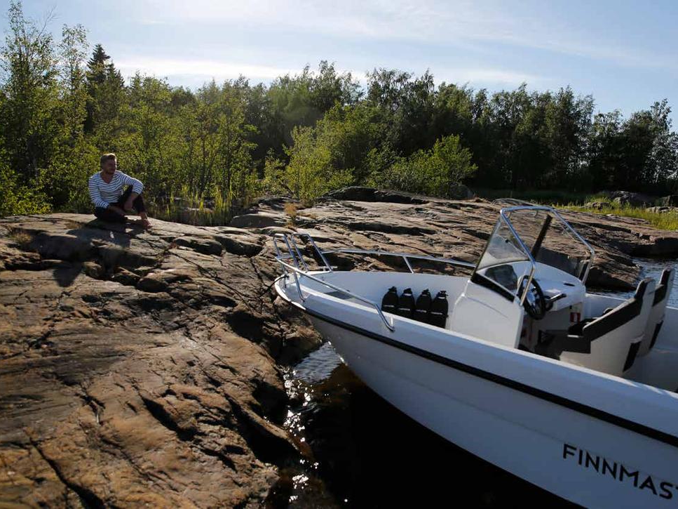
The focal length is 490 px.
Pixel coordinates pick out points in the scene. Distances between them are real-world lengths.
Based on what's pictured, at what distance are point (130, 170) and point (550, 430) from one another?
1229 centimetres

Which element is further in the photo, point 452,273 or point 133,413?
point 452,273

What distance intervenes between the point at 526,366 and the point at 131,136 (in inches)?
497

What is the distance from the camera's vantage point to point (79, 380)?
399 centimetres

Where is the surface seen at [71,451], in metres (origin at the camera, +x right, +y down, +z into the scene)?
(-1.81, 1.33, 3.28)

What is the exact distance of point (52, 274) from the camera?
5.58m

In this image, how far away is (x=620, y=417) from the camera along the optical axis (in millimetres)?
3037

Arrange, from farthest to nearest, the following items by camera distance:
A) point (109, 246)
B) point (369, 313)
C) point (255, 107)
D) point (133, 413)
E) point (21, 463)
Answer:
point (255, 107) → point (109, 246) → point (369, 313) → point (133, 413) → point (21, 463)

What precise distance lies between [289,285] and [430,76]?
48.8 metres

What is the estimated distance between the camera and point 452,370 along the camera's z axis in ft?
12.7

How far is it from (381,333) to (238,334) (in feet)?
6.73

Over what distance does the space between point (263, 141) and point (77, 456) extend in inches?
1772

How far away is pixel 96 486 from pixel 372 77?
53.7m

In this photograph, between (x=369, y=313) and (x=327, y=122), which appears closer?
(x=369, y=313)

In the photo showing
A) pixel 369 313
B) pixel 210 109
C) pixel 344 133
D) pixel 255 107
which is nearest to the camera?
pixel 369 313

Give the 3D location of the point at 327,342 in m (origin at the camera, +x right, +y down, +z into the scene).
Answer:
(-0.15, 1.19, 6.56)

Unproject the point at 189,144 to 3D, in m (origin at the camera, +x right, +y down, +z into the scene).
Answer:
(-4.13, -3.02, 13.46)

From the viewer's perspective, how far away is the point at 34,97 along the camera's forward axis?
1207cm

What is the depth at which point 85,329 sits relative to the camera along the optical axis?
15.4 ft

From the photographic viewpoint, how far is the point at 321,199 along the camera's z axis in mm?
14495

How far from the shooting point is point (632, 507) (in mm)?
3135

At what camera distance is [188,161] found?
1351 centimetres

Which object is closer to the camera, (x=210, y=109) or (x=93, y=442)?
(x=93, y=442)
